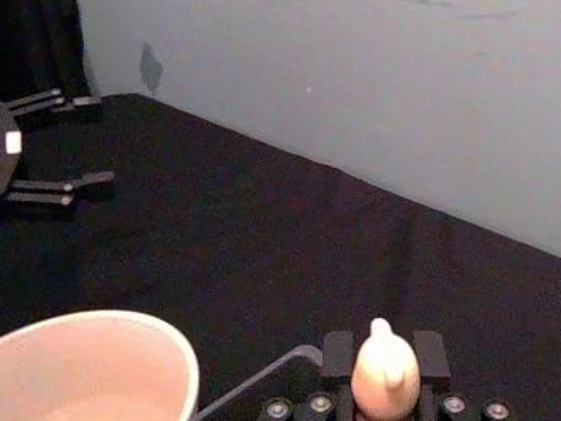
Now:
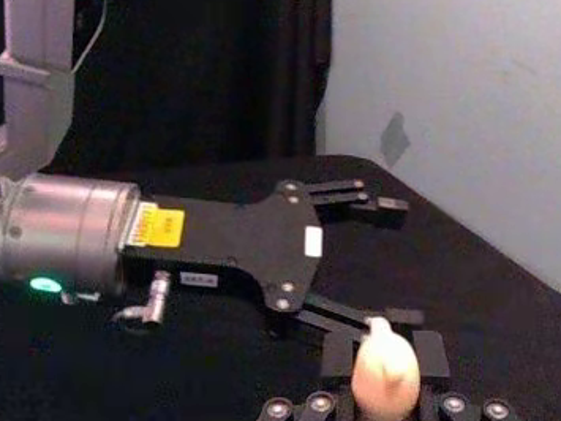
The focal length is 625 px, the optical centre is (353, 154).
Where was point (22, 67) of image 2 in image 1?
out of view
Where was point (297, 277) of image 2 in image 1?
[1, 170]
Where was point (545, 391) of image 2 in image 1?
[274, 225]
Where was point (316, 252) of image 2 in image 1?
[16, 149]
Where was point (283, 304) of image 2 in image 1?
out of view
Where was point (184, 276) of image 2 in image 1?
out of view
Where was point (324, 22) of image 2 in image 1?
out of view
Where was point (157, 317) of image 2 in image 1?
out of view
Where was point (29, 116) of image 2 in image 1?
out of view
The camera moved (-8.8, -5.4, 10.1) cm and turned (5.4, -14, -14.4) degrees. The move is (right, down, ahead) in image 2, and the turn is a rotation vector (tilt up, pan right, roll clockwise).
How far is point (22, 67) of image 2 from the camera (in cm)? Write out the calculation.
Same point in image 1: out of view, so can't triangulate
Depth by eye: about 22.8 cm
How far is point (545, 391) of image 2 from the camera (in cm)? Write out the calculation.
Same point in image 1: (274, 225)
Lens distortion: small
Without the rotation = (274, 225) rotated by (-5.4, 14, 14.4) degrees = (403, 282)
Shift in x = 403 - 545 = -142 px
Pixels from centre = 403 - 353 = 50 px
Depth = (focal length * move right - pixels from centre * move ahead) / shift = (625 * (-8.8) - 50 * 10.1) / (-142) = (-5500 - 505) / (-142) = -6005 / (-142) = 42.3 cm
